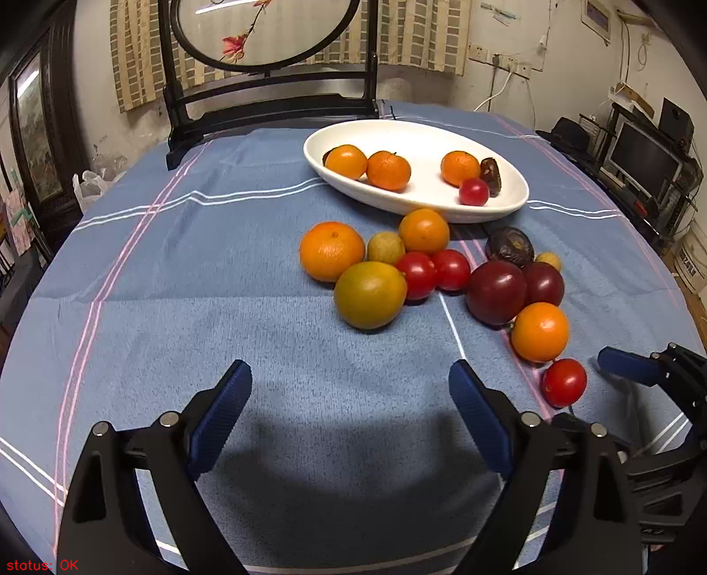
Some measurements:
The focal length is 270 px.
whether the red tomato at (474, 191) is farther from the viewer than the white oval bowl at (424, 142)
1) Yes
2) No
2
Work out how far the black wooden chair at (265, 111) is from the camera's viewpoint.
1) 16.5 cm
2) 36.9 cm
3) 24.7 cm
2
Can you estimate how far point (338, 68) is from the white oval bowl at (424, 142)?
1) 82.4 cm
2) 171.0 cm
1
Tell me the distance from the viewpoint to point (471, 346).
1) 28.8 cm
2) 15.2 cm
2
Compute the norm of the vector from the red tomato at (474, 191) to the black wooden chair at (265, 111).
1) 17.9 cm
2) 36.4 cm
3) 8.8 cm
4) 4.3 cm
2
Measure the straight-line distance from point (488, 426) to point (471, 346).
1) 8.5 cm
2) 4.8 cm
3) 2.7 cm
1
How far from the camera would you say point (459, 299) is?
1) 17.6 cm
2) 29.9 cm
1
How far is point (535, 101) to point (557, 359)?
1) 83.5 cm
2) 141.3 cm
2
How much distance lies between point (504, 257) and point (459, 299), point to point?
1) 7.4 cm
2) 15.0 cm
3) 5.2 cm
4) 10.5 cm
3
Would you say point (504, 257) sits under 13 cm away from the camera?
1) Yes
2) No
2
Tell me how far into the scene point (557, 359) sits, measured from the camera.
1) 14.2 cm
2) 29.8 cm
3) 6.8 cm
1
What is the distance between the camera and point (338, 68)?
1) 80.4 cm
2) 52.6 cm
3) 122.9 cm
1
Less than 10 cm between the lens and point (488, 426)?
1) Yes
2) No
1
